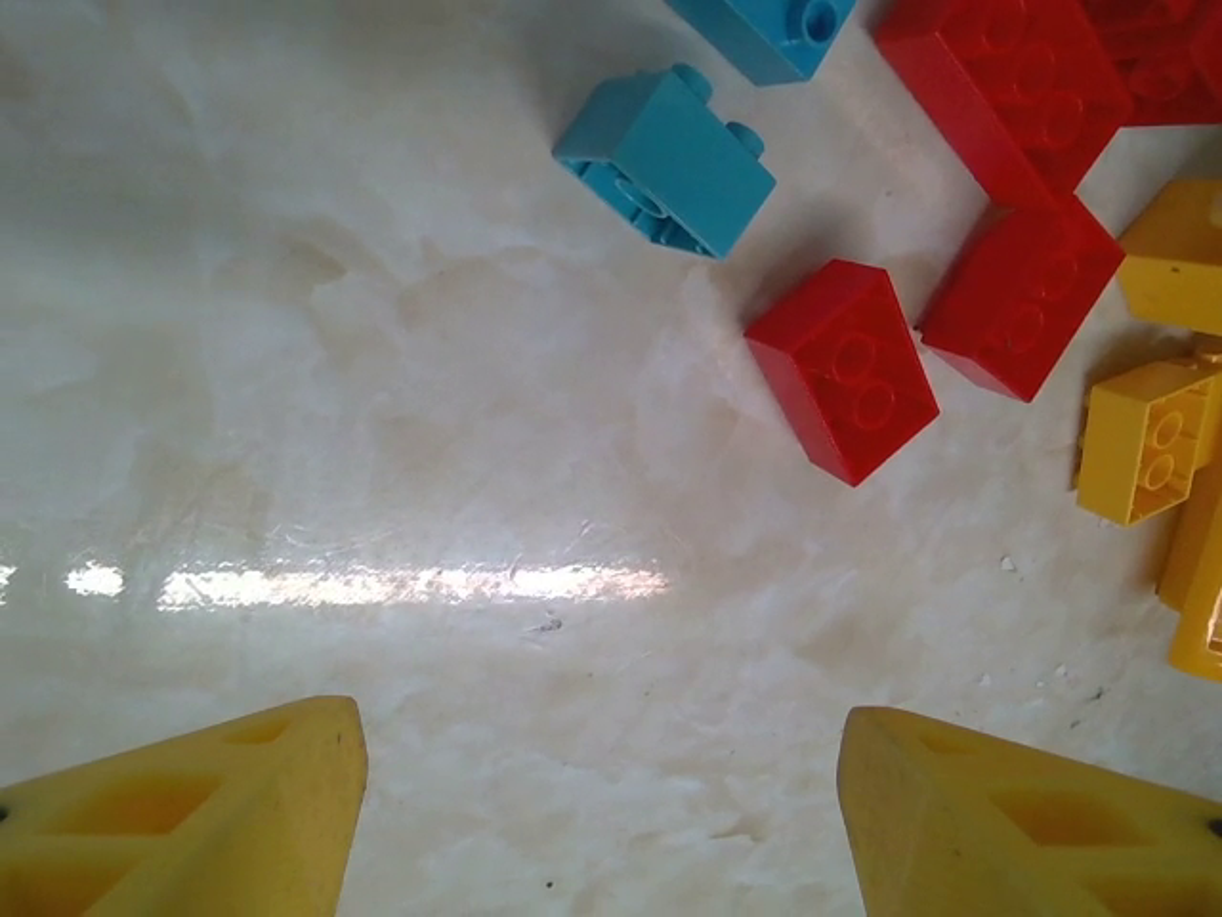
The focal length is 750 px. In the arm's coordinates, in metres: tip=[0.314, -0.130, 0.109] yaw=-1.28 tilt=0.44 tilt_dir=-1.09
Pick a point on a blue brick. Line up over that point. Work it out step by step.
Blue brick: pixel (680, 172)
Where the gripper would land: (429, 472)
Gap right in the picture ≈ 0.044 m
Gap up in the picture ≈ 0.065 m
Picture right, in the arm's axes = (cos(yaw), sin(yaw)) = (cos(-1.28), sin(-1.28)) = (0.287, -0.958)
Picture up, in the arm's axes = (-sin(yaw), cos(yaw)) = (0.958, 0.287)
Move = gap right · picture right + gap up · picture up = 0.044 · (0.287, -0.958) + 0.065 · (0.958, 0.287) = (0.075, -0.023) m
New position = tip + move = (0.314, -0.130) + (0.075, -0.023) = (0.389, -0.153) m
Distance to move = √(0.075² + (-0.023)²) = 0.078 m
Lined up to begin with (within 0.02 m)? 0.078 ≥ 0.02, so no
